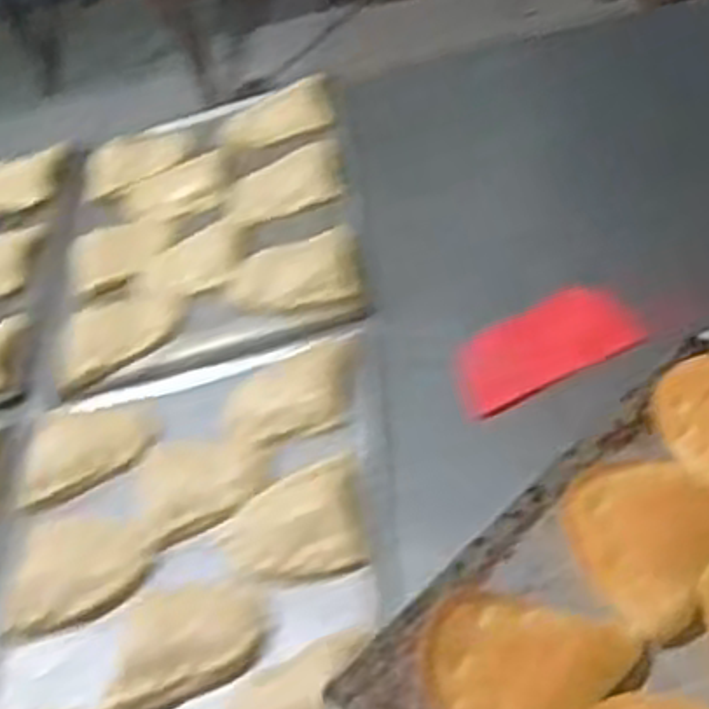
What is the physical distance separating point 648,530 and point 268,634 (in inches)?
14.31

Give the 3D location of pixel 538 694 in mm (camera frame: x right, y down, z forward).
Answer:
(86, 157, 568)

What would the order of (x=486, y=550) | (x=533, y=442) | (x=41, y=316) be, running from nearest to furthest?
(x=486, y=550) → (x=533, y=442) → (x=41, y=316)

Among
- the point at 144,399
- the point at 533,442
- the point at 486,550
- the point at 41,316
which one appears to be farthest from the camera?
the point at 41,316

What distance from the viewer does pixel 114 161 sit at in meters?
1.431

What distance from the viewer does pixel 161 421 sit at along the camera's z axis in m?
1.096

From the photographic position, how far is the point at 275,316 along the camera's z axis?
1.155 m

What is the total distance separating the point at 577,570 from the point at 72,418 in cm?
63.9

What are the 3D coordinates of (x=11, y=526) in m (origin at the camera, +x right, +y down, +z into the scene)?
(-0.298, 0.147, 1.058)

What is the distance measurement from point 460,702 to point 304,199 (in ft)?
2.544

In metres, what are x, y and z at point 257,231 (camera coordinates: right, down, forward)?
(-0.104, -0.133, 1.260)

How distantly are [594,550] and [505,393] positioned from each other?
35.6 cm

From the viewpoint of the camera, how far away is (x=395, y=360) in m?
1.062

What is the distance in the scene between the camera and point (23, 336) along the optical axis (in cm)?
125.5

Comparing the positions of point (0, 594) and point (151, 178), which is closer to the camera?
point (0, 594)

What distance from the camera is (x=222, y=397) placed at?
1099mm

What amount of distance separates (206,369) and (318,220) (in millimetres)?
222

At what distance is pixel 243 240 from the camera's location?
4.129ft

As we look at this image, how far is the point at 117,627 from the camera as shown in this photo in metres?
0.952

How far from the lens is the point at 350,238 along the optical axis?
1.178 m

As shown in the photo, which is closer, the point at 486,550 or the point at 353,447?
the point at 486,550

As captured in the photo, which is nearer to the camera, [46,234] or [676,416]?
[676,416]

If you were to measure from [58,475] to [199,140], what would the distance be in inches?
19.69
